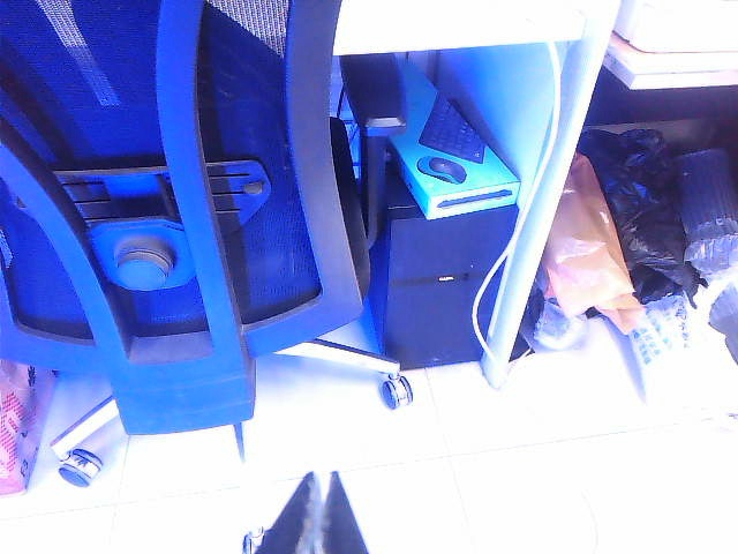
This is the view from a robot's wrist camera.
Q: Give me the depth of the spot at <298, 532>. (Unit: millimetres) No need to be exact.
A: 80mm
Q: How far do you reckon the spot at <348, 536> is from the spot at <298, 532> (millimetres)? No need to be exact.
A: 8mm
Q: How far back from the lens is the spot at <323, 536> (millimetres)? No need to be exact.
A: 79mm
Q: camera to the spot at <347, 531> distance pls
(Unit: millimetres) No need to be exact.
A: 81mm
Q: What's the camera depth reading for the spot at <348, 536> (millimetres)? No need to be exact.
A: 80mm
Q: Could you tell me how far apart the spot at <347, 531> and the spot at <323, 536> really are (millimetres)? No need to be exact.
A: 4mm
